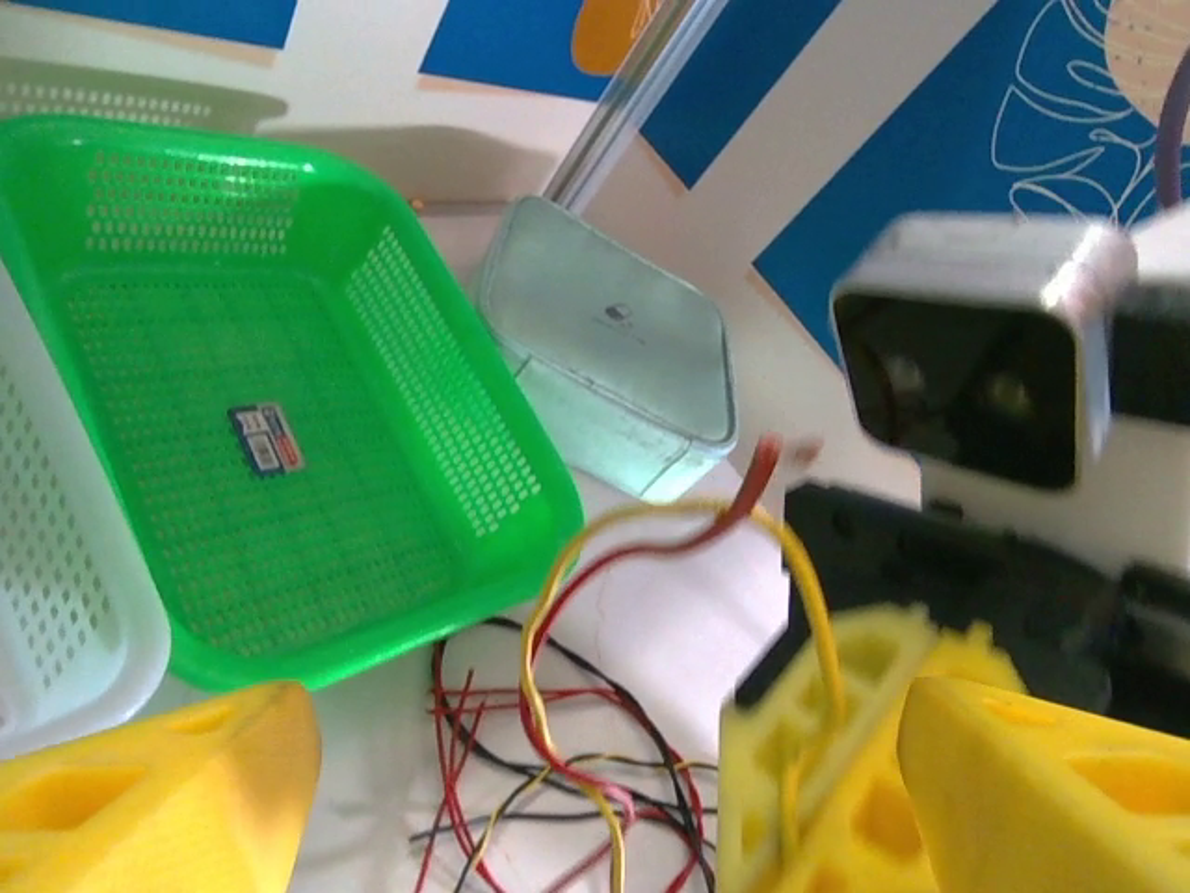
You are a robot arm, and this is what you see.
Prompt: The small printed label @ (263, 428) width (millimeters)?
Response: around 31 mm

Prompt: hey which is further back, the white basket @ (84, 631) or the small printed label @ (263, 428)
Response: the small printed label

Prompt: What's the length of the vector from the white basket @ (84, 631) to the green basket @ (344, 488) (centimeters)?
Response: around 19.9 cm

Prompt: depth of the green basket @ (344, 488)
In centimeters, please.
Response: around 49.7 cm

